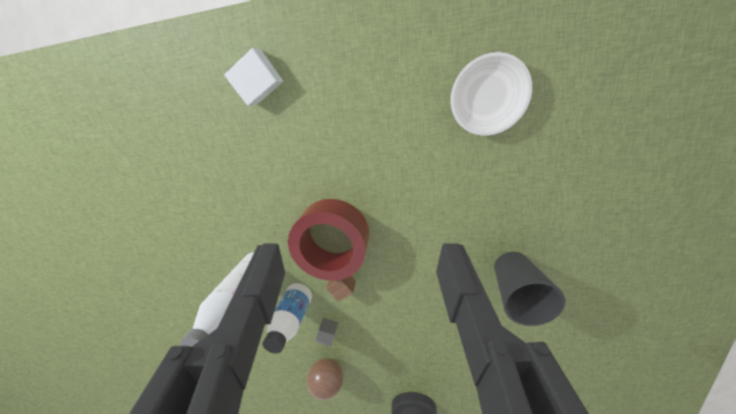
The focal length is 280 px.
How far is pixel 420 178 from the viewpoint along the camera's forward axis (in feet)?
1.241

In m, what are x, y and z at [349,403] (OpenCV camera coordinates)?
(-0.040, 0.415, 0.592)

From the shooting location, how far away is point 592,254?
0.391 metres

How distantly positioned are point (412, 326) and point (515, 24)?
0.449m

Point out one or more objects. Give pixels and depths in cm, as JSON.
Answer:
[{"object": "bowl", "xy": [491, 93], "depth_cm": 32.3}, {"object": "block", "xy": [253, 77], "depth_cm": 33.1}, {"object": "cup", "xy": [530, 297], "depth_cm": 38.2}, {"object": "bottle", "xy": [215, 305], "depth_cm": 35.6}]

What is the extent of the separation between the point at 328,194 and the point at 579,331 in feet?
1.479

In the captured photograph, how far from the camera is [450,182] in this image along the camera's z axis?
0.375 m

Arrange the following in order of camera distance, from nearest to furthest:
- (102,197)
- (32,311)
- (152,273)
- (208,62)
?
1. (208,62)
2. (102,197)
3. (152,273)
4. (32,311)

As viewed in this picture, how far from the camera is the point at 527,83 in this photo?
0.991 feet

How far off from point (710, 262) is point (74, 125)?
2.993 feet

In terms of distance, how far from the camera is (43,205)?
480 mm

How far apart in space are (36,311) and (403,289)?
2.589 ft

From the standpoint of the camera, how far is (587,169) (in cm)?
34.7

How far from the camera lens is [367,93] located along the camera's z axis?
0.344 m

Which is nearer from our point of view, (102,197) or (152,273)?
(102,197)

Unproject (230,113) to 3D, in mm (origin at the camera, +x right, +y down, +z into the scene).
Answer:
(-184, -126, 375)

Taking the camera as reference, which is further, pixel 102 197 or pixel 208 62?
pixel 102 197

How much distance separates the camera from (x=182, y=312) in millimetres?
544
